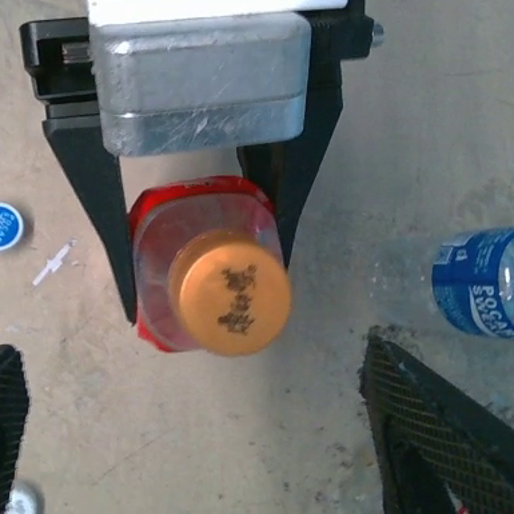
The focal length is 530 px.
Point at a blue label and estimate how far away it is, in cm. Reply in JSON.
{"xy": [466, 270], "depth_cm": 29.6}
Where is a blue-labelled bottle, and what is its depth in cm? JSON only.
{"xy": [510, 283], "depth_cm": 27.8}
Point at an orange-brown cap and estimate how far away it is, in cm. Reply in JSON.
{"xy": [228, 283], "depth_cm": 12.9}
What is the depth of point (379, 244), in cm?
39.8
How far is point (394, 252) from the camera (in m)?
0.38
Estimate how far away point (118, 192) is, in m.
0.17
